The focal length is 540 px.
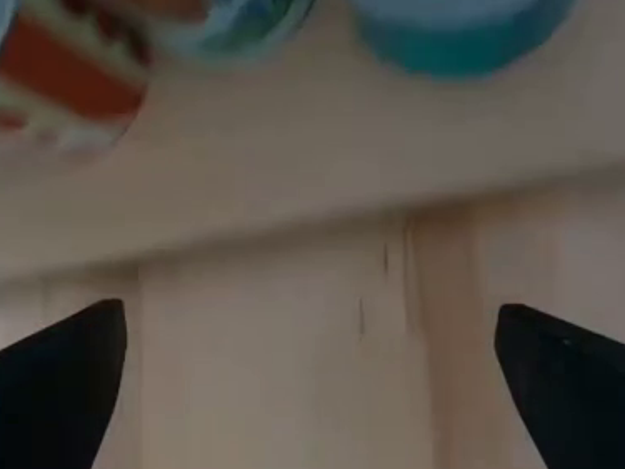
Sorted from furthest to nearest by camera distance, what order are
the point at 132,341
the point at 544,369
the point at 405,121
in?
the point at 132,341, the point at 405,121, the point at 544,369

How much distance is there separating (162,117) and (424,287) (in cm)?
10.5

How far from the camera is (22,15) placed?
5.02 inches

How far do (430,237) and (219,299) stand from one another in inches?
3.26

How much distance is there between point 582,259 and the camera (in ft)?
0.582

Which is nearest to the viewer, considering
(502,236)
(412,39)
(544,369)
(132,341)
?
(544,369)

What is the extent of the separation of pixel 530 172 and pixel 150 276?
0.147 meters

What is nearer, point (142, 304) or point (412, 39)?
point (412, 39)

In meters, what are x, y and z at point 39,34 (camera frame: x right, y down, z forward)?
(-0.070, -0.051, 0.132)

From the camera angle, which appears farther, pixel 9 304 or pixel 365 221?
pixel 9 304

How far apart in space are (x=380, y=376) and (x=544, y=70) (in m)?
0.108

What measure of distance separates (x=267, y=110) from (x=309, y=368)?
92mm

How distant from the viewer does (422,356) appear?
18.6 centimetres

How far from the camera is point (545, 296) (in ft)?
0.586

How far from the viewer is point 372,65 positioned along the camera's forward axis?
157 mm

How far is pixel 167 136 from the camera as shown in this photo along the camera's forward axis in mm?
173

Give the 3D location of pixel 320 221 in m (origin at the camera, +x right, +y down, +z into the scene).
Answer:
(0.002, -0.004, 0.157)

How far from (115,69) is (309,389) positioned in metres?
0.126

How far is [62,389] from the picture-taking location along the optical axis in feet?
0.250

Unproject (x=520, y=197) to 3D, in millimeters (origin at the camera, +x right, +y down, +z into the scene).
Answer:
(69, -12, 184)

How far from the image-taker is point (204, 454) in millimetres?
202

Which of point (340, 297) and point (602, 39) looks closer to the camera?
point (602, 39)

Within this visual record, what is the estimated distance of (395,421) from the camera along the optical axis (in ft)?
0.609
